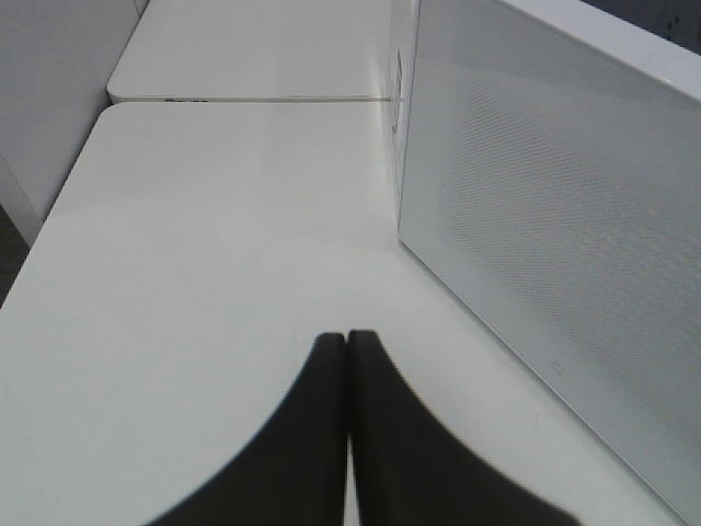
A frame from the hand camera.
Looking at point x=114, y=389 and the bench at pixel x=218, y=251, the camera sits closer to point x=114, y=389.
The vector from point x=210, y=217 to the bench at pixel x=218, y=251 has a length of 4.5 centimetres.
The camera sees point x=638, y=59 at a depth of 22.8 centimetres.
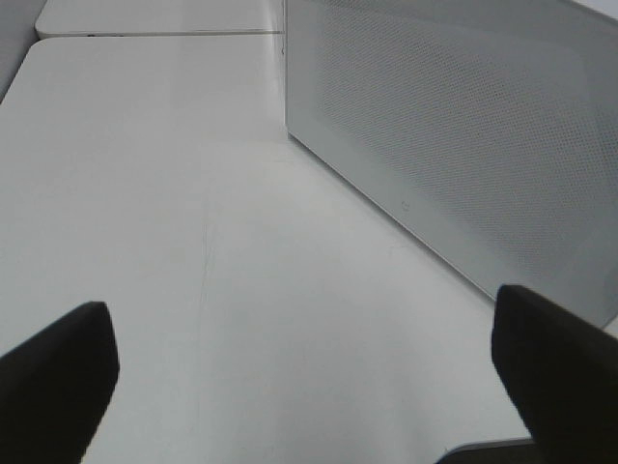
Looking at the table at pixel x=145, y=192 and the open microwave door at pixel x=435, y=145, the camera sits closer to the open microwave door.
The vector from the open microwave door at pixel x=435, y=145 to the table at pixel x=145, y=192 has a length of 29.0 centimetres.
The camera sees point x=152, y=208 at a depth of 47.3 centimetres.
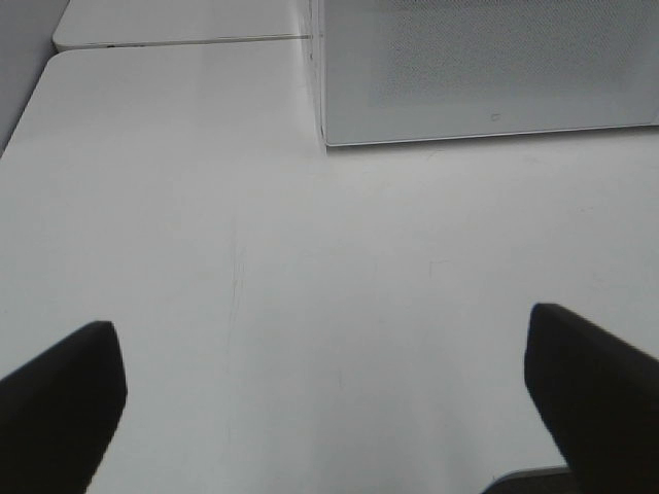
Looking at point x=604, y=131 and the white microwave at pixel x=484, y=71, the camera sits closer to the white microwave at pixel x=484, y=71.
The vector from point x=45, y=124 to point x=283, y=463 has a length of 46.1 centimetres.
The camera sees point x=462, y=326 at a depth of 39.6 centimetres.
